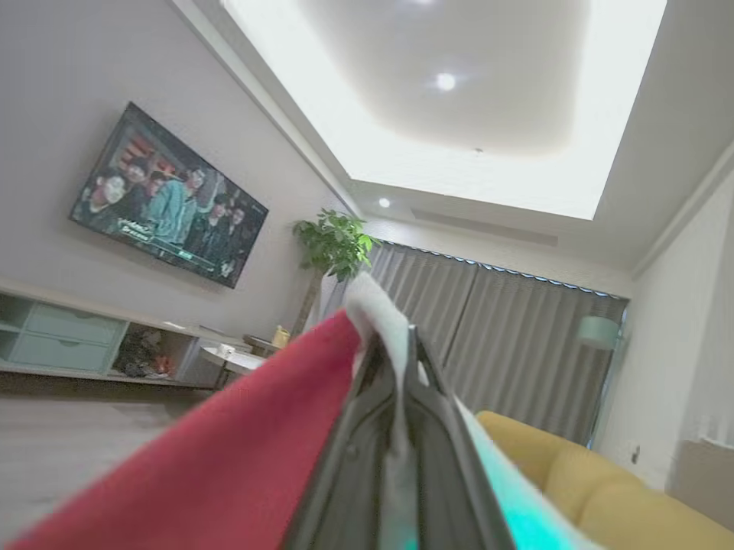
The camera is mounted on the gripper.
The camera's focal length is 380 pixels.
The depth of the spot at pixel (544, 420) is 3.29 metres.
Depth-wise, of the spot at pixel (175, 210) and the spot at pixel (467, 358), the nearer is the spot at pixel (175, 210).
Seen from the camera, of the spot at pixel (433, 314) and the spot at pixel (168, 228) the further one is the spot at pixel (433, 314).
